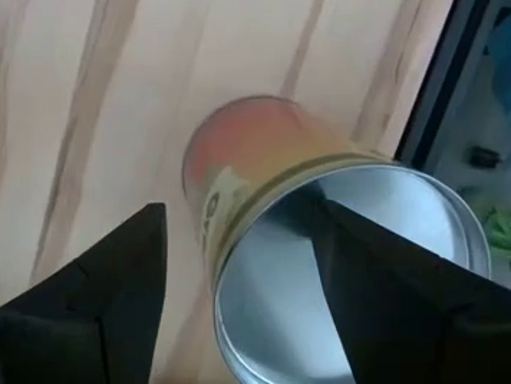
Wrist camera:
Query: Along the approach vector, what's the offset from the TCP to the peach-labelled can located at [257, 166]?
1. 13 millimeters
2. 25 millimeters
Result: 1. 13 millimeters
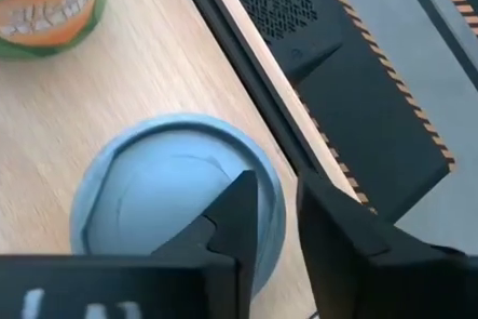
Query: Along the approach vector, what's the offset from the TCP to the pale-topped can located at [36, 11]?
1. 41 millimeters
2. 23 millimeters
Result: 2. 23 millimeters
